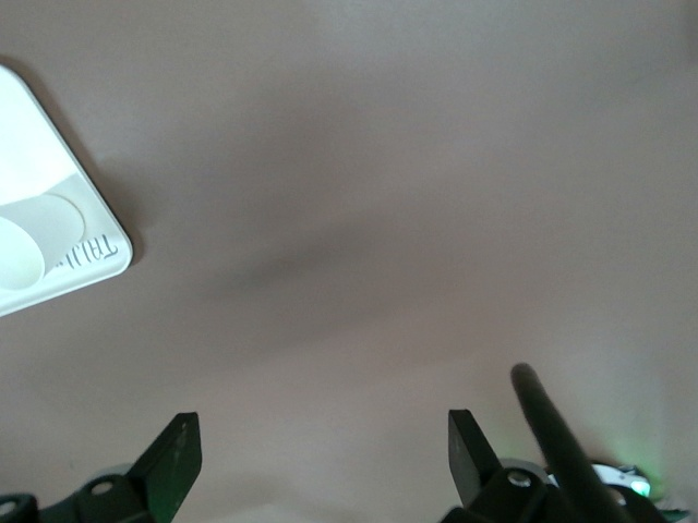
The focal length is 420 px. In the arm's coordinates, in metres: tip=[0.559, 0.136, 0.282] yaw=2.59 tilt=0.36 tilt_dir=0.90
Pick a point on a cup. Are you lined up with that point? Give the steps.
Cup: pixel (41, 226)
Where the gripper would land: (349, 191)
Gap right in the picture ≈ -0.274 m
Gap up in the picture ≈ -0.011 m
Picture right, in the arm's axes = (cos(yaw), sin(yaw)) = (cos(2.59), sin(2.59)) = (-0.852, 0.524)
Picture up, in the arm's axes = (-sin(yaw), cos(yaw)) = (-0.524, -0.852)
Move = gap right × picture right + gap up × picture up = -0.274 × (-0.852, 0.524) + (-0.011) × (-0.524, -0.852) = (0.239, -0.134) m
New position = tip + move = (0.559, 0.136) + (0.239, -0.134) = (0.798, 0.002) m
Length of the move = √(0.239² + (-0.134)²) = 0.274 m
Lined up (within 0.02 m)? 0.274 ≥ 0.02, so no
